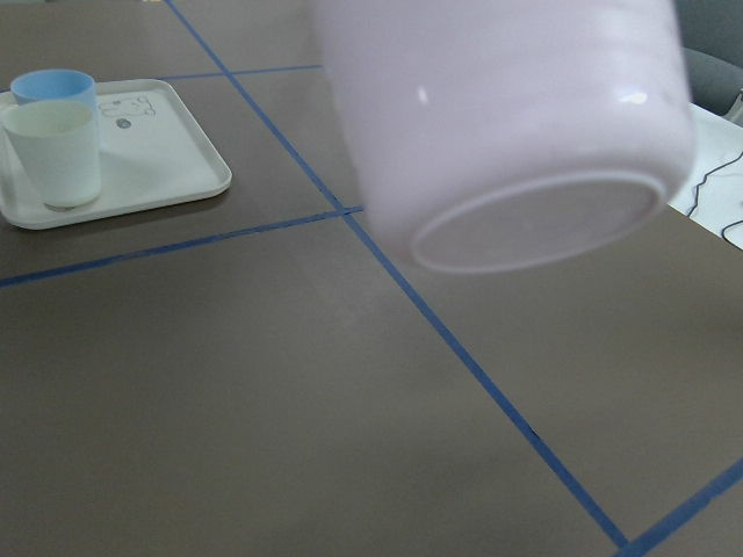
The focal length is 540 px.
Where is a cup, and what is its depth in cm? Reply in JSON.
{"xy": [519, 132], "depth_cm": 12.0}
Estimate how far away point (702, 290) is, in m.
0.55
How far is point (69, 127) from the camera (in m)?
0.52
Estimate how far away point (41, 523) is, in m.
0.31
